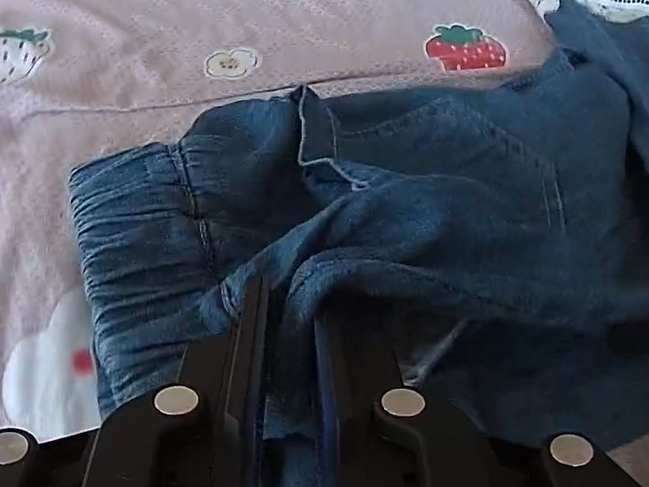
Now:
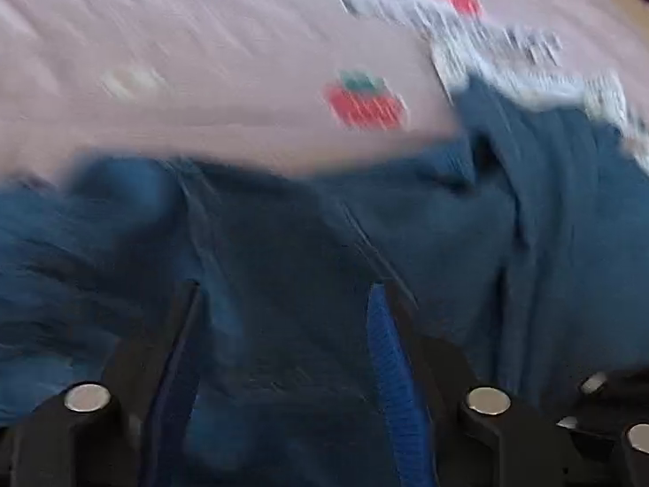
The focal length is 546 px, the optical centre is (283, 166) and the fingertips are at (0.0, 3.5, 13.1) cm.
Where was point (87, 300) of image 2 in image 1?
[233, 235]
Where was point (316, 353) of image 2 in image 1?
[483, 272]
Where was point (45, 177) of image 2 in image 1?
[164, 142]
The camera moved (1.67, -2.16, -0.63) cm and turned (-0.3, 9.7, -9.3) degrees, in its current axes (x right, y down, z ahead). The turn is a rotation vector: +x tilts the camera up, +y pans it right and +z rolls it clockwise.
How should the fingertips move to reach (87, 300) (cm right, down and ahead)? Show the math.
Match in image 1: (233, 235)
Lens distortion: too large to triangulate
Depth: about 17.3 cm
Right of the camera: about -6.7 cm
Down from the camera: about 4.6 cm
Offset = (right, down, depth) - fingertips = (-6.7, 4.6, 17.3) - (0.0, 3.5, 13.1) = (-6.7, 1.1, 4.2) cm
Between the fingers? no
